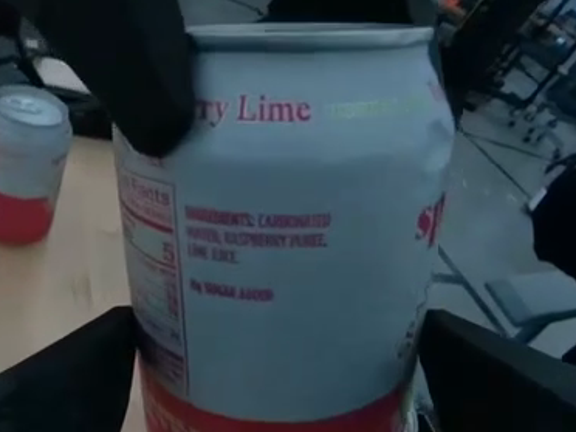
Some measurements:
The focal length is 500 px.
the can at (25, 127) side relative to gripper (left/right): Left.
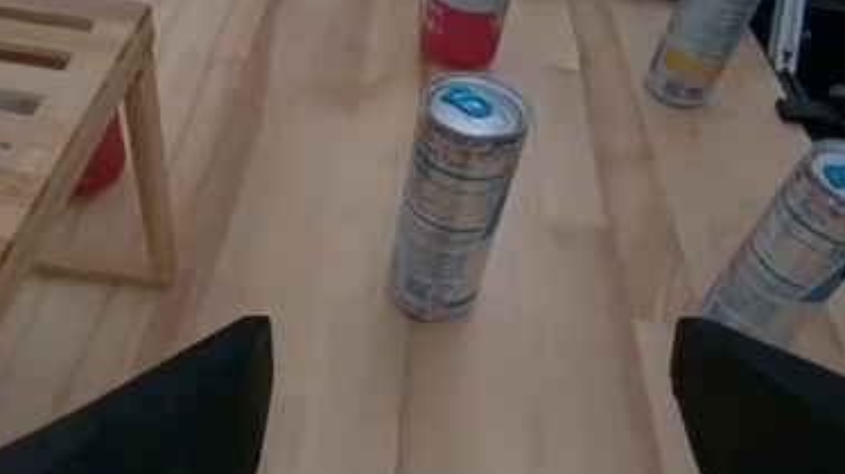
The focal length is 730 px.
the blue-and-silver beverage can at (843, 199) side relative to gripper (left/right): Right.
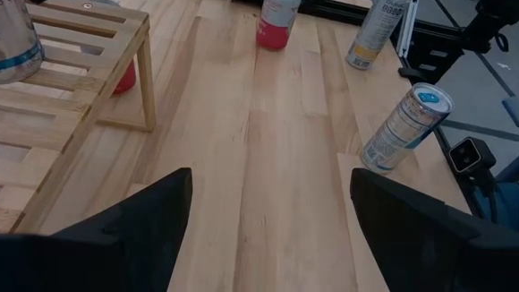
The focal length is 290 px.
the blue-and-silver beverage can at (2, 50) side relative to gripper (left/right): Left.
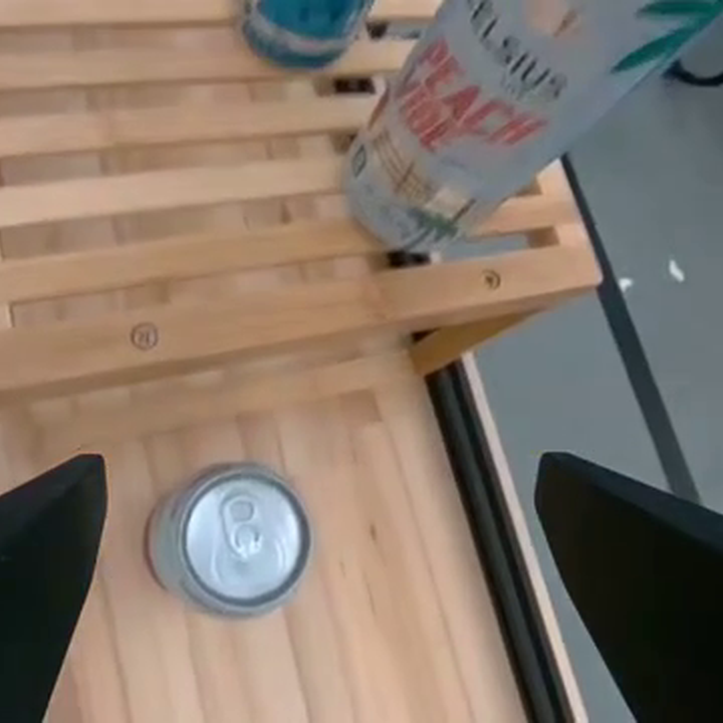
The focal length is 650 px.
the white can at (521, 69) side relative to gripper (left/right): Right.
